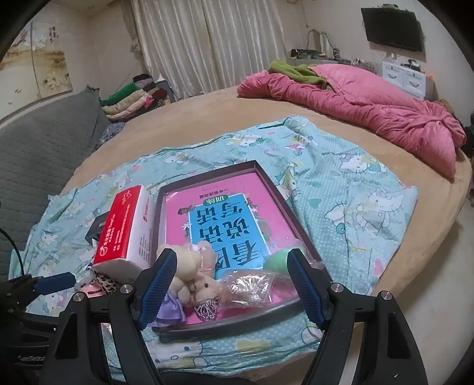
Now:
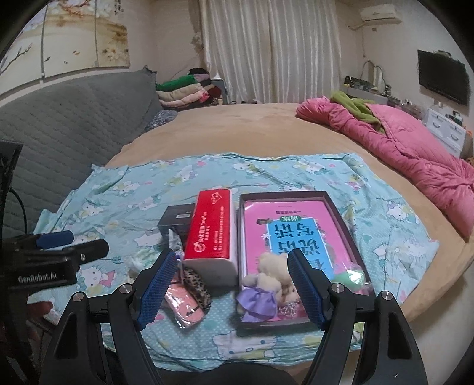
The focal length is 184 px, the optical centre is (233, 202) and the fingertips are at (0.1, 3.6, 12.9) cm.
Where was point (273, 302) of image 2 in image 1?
[172, 302]
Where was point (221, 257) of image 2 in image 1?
[118, 258]
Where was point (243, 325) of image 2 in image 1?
[157, 331]
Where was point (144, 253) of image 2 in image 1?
[78, 267]
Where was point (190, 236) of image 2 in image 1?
[100, 242]
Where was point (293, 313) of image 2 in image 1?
[211, 314]
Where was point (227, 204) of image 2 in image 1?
[135, 201]
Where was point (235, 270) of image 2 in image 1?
[140, 269]
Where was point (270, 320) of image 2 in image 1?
[187, 323]
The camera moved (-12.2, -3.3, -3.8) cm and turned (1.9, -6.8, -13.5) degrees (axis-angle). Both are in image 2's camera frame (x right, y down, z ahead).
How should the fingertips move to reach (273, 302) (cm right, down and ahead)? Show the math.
Same point in image 1: (172, 302)
Lens distortion: too large to triangulate
Depth ≈ 21.2 cm
Right of the camera ≈ 5.2 cm
Down from the camera ≈ 13.1 cm
From the fingertips = (right, down, depth) - fingertips = (5.2, 13.1, 21.2) - (0.1, 3.6, 12.9) = (5.1, 9.5, 8.3) cm
Between the fingers? no
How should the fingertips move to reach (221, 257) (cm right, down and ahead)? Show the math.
Same point in image 1: (118, 258)
Lens distortion: too large to triangulate
Depth ≈ 24.9 cm
Right of the camera ≈ -1.7 cm
Down from the camera ≈ 7.7 cm
From the fingertips = (right, down, depth) - fingertips = (-1.7, 7.7, 24.9) - (0.1, 3.6, 12.9) = (-1.8, 4.1, 12.0) cm
Between the fingers? no
